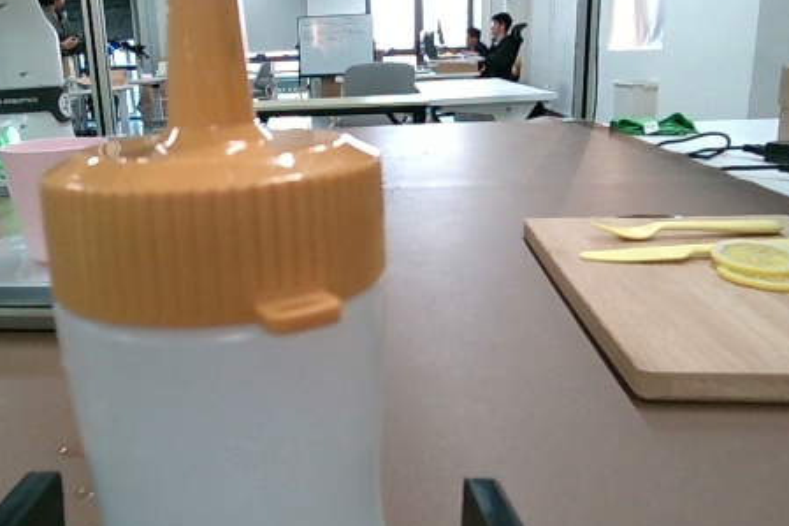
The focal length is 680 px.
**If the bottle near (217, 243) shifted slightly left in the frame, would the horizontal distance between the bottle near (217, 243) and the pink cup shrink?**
yes

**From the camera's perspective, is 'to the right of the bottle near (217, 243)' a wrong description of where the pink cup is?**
yes

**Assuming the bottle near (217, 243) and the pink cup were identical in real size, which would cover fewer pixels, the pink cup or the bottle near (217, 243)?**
the pink cup

